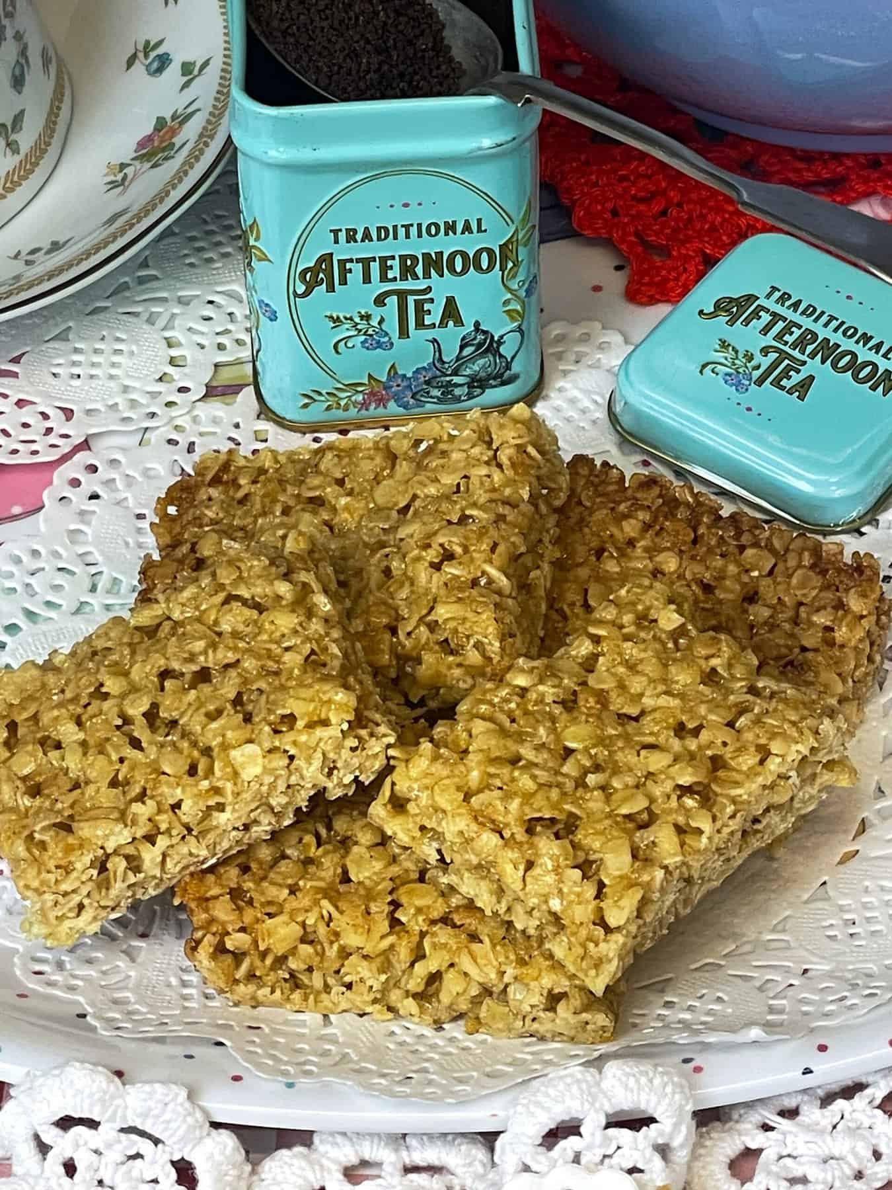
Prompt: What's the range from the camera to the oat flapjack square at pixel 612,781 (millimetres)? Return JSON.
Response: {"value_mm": 372}

